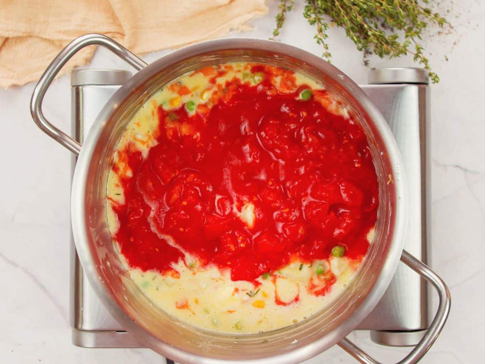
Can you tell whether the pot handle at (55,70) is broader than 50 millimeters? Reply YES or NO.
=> YES.
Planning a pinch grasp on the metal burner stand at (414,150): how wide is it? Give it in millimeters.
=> About 274 millimeters.
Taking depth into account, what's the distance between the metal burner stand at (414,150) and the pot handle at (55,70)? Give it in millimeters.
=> About 271 millimeters.
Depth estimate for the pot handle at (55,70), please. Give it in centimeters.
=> About 55.2 centimeters.
